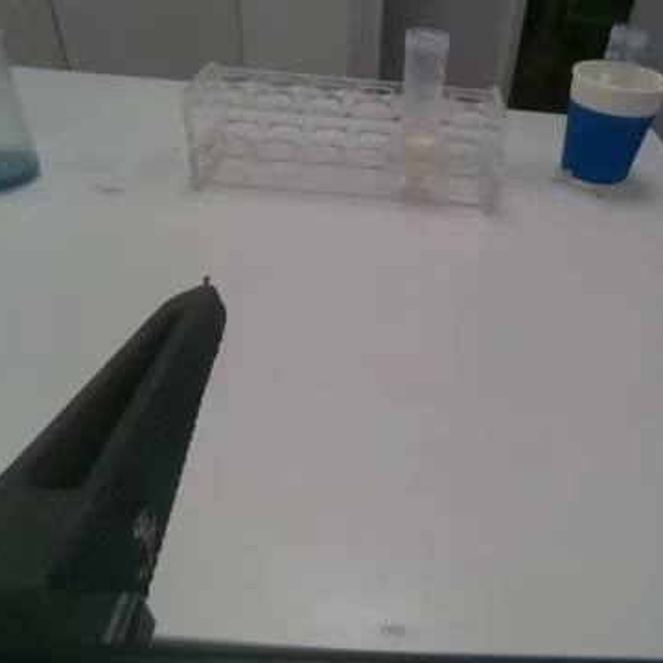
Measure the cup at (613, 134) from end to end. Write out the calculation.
True size ~ 9.6 cm
Opposite edges: (607, 182), (623, 63)
Size in pixels = sqrt((623 - 607)**2 + (182 - 63)**2) = 120 px
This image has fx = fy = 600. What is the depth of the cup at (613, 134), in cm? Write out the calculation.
Depth = focal length * true size / size in pixels = 600 * 9.6 / 120 = 48.0 cm
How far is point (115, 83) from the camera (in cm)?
61.9
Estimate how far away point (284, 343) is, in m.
0.339
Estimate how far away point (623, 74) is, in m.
0.490
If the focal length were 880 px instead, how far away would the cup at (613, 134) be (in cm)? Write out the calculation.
Depth = focal length * true size / size in pixels = 880 * 9.6 / 120 = 70.4 cm
